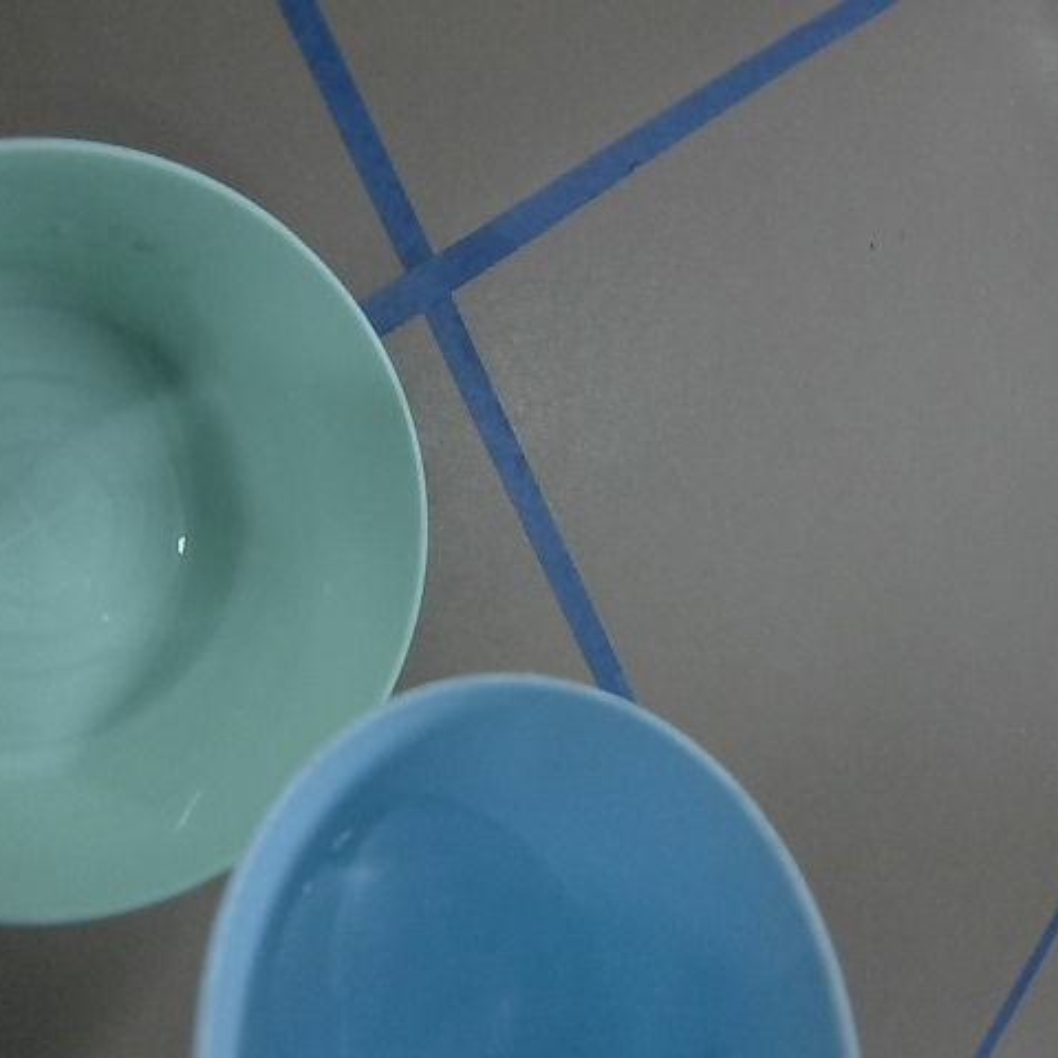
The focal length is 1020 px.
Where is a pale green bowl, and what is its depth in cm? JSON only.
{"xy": [67, 519], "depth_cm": 19.7}
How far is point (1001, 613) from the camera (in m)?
0.416
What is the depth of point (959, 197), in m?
0.393
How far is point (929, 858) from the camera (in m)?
0.386
